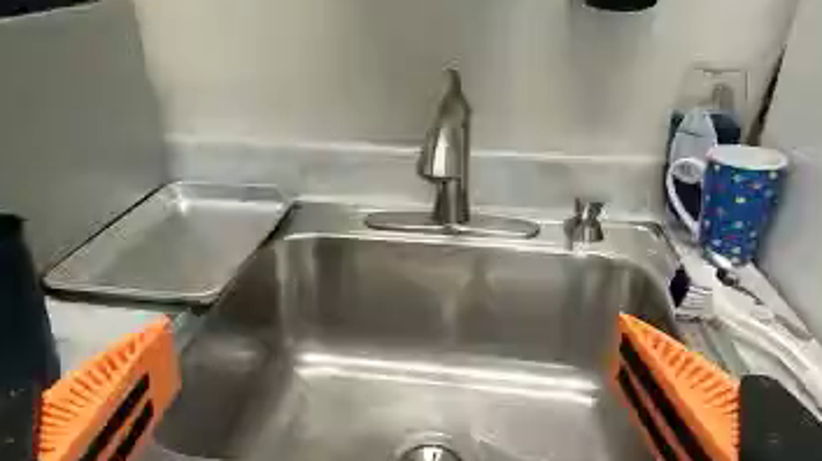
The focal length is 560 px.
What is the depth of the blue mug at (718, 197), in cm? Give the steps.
Actual size ≈ 13.2 cm
Edges: (698, 241), (741, 148)
Size in pixels = √((741 − 698)² + (241 − 148)²) = 102 px
Depth = focal length × actual size / size in pixels = 560 × 13.2 / 102 = 72.5 cm
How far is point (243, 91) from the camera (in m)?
0.924
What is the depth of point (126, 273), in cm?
73.2
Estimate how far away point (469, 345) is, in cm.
84.7
